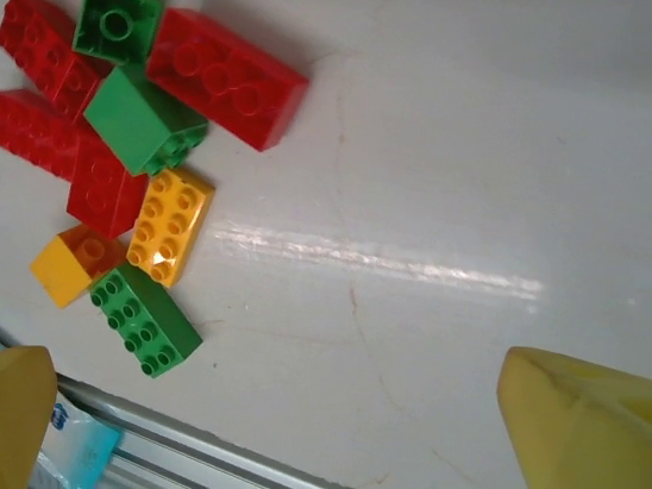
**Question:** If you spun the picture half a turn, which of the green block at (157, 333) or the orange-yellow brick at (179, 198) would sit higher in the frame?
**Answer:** The green block.

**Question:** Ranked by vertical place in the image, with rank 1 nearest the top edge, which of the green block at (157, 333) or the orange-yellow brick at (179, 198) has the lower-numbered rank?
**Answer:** The orange-yellow brick.

